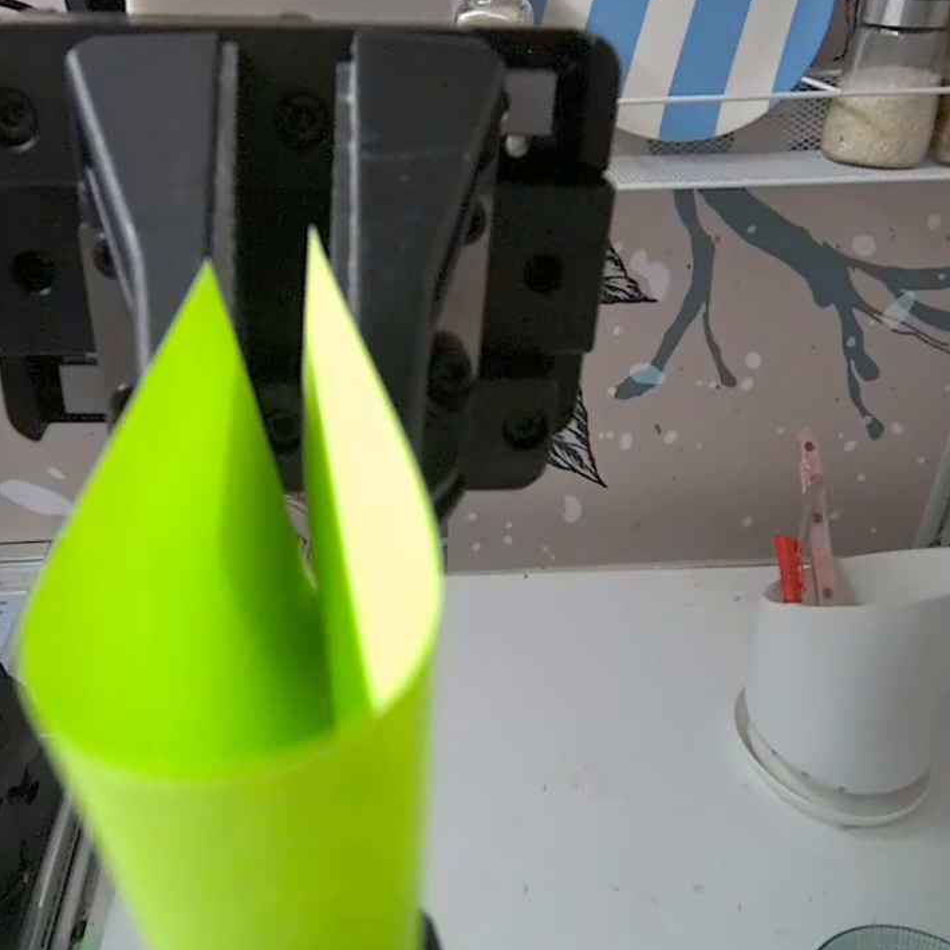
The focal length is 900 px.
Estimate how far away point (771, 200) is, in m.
0.688
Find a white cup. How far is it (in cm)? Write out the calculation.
Location: (858, 671)
Endpoints: (796, 803), (905, 551)
Span in the image = sqrt((905 - 796)^2 + (803 - 551)^2) = 275 px
True span ≈ 16.2 cm
Distance from the camera = focal length * true span / span in the image = 900 * 16.2 / 275 = 53.0 cm
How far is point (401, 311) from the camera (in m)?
0.094
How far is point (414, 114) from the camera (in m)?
0.114
